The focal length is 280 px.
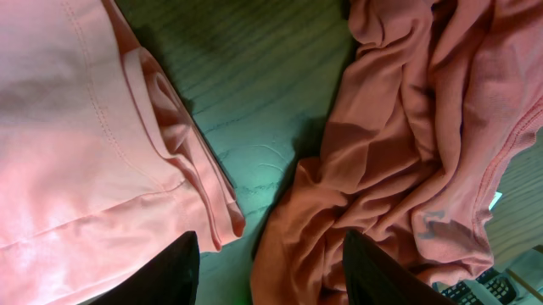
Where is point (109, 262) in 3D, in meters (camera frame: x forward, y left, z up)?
(0.201, 0.118, -0.082)

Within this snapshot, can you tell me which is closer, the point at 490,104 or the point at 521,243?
the point at 490,104

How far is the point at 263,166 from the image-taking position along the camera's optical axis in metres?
0.192

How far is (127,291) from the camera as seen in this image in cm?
5.7

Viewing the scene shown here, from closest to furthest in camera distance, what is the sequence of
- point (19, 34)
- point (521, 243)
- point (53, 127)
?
1. point (19, 34)
2. point (53, 127)
3. point (521, 243)

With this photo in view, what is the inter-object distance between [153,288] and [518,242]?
36.9 centimetres

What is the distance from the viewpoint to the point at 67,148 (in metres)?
0.162

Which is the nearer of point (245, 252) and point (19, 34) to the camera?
point (19, 34)

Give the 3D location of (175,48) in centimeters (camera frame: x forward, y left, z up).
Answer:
(15.1, 5.2, 5.7)

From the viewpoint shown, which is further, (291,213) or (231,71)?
(291,213)

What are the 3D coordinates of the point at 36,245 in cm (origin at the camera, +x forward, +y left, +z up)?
(18.6, 15.8, -6.4)

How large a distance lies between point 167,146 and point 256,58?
7.3 cm

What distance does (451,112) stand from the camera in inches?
6.34

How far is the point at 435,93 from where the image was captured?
0.166 metres

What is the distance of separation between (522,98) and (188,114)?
0.189 metres

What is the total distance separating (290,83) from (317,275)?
0.142m

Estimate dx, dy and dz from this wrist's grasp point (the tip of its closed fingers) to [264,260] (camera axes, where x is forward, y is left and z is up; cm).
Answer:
(11.4, 0.3, -4.8)

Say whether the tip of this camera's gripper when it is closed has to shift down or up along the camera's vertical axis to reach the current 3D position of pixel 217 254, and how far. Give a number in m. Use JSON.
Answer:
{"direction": "down", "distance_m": 0.047}

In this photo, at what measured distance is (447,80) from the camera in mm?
158

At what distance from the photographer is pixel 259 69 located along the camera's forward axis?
0.538 feet

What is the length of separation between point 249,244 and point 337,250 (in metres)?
0.068

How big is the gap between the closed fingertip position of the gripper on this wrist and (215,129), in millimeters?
99

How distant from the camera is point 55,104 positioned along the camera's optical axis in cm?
15.2

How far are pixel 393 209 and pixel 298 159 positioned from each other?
83mm

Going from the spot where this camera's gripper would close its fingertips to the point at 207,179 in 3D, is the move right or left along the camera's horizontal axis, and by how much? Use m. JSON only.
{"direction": "left", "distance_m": 0.040}

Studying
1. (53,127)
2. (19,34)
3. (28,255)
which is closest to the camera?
(19,34)

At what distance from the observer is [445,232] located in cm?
22.8
